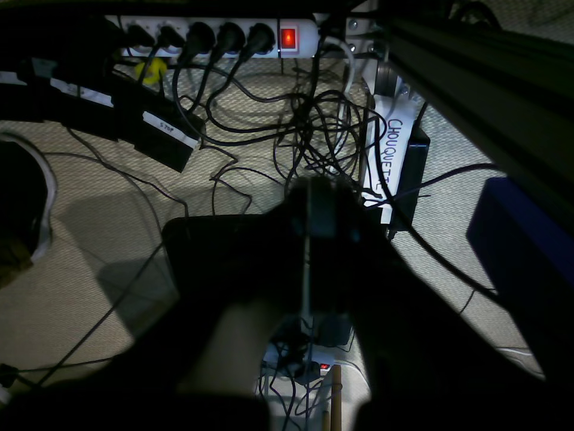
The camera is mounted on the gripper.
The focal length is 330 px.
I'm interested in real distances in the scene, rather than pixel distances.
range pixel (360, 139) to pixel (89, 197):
22.8 in
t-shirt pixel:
not in frame
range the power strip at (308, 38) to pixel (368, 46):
3.4 in
